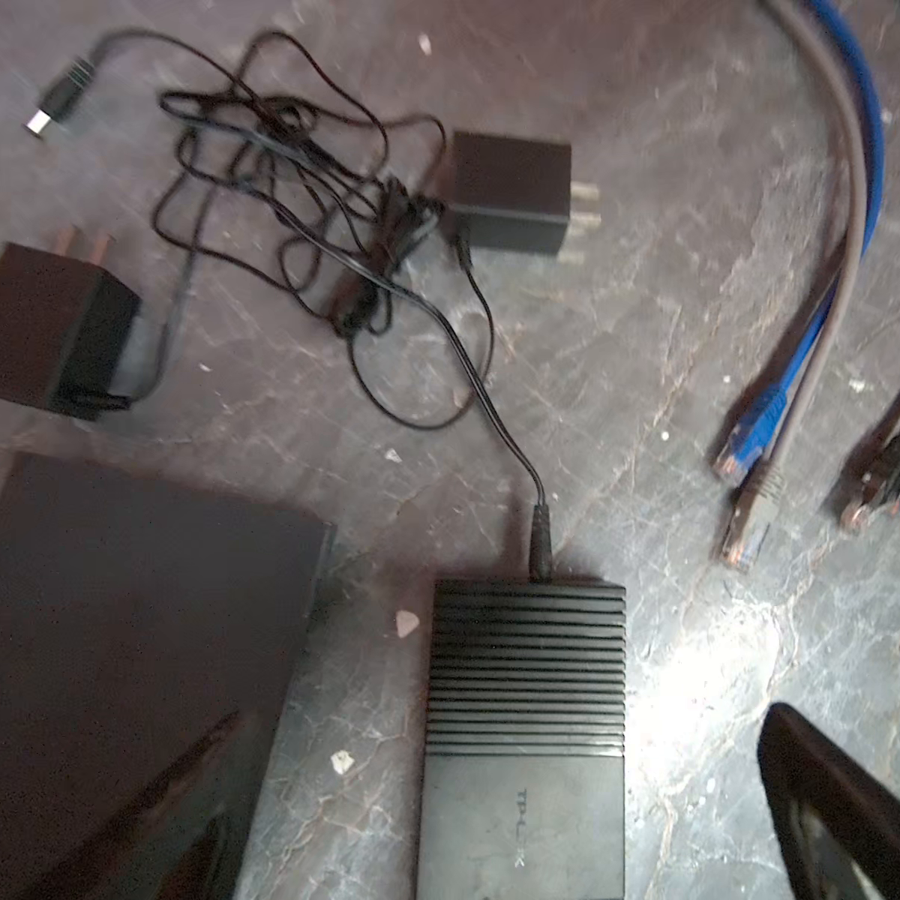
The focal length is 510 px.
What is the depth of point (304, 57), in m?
0.23
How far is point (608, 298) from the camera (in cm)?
22.5
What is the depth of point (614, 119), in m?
0.24
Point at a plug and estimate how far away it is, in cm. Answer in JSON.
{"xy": [47, 332], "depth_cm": 17.1}
